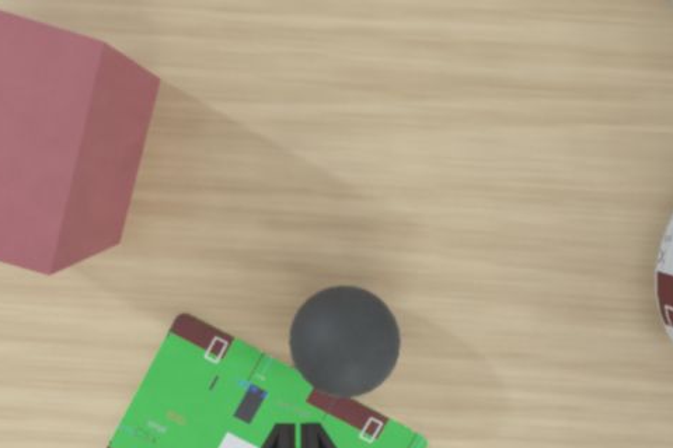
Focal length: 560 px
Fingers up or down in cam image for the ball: Up.
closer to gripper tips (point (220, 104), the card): The card.
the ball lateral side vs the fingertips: Right.
